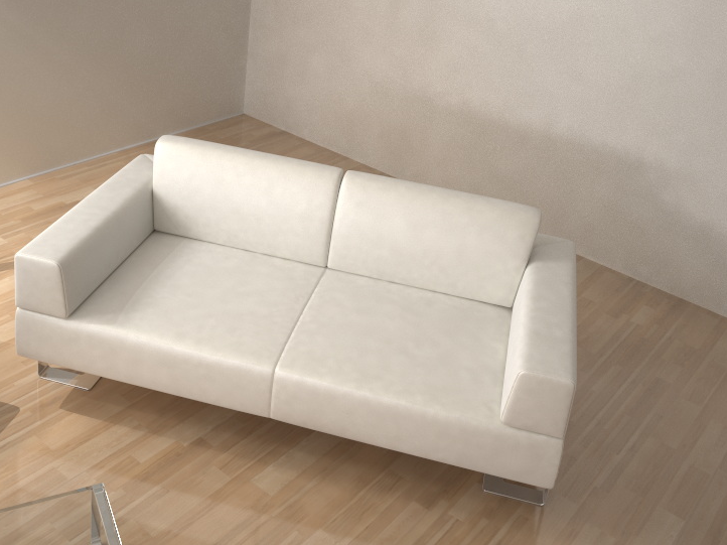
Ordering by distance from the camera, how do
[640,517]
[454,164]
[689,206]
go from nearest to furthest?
[640,517], [689,206], [454,164]

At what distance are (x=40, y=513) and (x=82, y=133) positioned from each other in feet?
8.79

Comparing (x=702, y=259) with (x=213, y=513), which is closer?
(x=213, y=513)

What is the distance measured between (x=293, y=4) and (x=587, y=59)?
1.86m

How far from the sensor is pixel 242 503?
2876mm

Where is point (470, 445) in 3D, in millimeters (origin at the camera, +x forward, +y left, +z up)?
(2775, -319, -501)

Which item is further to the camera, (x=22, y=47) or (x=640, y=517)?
(x=22, y=47)

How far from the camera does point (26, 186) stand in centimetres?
443

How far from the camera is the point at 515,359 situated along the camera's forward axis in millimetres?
2733

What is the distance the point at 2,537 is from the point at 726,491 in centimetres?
226

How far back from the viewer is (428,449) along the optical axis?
9.25ft

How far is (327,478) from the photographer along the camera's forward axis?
9.86 ft

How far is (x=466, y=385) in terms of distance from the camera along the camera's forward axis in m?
2.83

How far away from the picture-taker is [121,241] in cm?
317

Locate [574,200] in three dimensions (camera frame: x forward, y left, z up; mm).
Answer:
(4376, -1043, 350)

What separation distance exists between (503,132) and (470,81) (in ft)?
1.04

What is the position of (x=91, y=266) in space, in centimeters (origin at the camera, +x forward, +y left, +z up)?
(299, 90, 2)

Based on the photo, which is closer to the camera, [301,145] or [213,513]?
[213,513]

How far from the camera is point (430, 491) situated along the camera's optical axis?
3009mm

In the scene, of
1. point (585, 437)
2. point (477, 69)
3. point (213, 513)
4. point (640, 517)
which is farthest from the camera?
point (477, 69)

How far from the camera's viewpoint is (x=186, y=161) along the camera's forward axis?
330cm

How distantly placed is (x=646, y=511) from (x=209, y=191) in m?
1.83

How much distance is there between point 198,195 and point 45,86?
1.56m
